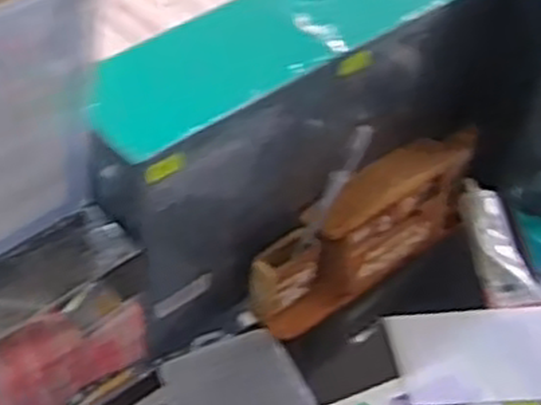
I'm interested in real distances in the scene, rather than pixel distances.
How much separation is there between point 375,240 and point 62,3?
340mm

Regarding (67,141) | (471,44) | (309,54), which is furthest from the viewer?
(471,44)

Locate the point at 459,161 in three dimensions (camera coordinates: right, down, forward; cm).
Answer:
(14.9, -3.1, 69.2)

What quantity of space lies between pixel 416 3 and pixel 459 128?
0.136 metres

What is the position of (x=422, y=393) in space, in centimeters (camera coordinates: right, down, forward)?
(10.5, 13.4, 59.1)

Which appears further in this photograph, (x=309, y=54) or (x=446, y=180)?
(x=446, y=180)

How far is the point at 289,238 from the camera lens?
1.964ft

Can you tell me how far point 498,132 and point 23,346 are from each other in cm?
41.5

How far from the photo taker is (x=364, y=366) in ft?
2.030

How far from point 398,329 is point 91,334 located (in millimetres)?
228

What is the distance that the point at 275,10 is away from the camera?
1.843 feet

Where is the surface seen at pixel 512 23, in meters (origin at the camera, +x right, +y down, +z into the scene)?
(0.168, -0.125, 0.626)

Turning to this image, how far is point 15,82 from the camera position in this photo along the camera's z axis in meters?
0.392

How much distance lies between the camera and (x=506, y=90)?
2.189 ft

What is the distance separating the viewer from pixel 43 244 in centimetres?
48.5

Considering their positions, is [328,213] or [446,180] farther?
[446,180]

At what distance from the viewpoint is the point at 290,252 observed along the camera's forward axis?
1.951 ft

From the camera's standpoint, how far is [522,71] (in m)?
0.651

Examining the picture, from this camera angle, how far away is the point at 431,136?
28.08 inches

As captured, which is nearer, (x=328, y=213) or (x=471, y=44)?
(x=328, y=213)

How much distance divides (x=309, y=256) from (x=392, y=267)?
0.078m

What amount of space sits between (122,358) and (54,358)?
0.213 ft

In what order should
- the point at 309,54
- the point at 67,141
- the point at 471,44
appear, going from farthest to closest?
1. the point at 471,44
2. the point at 309,54
3. the point at 67,141
